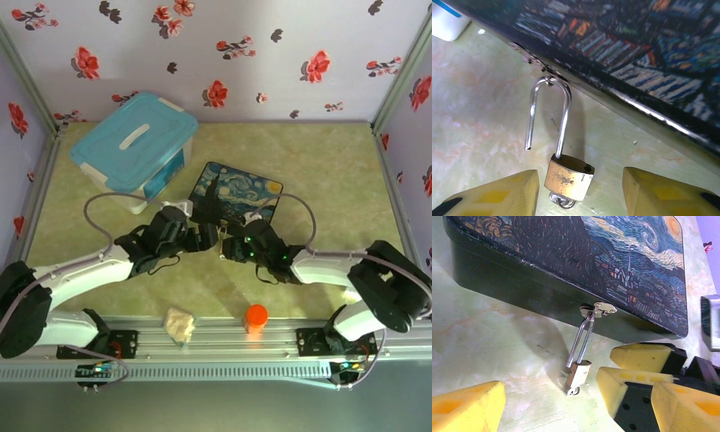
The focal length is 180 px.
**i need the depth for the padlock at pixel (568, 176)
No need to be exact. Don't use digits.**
eleven centimetres

